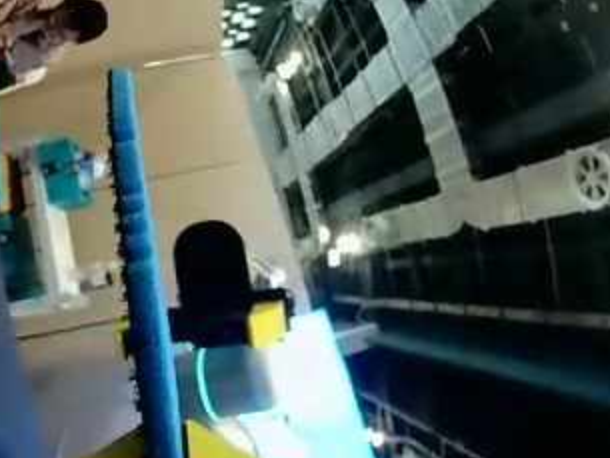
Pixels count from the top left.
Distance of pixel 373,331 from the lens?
272.0 in
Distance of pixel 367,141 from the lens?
252.8 in
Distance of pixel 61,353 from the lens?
74.0 in
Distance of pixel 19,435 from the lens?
25.9 in
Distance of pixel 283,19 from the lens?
280.5 in
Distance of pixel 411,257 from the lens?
238.6 in
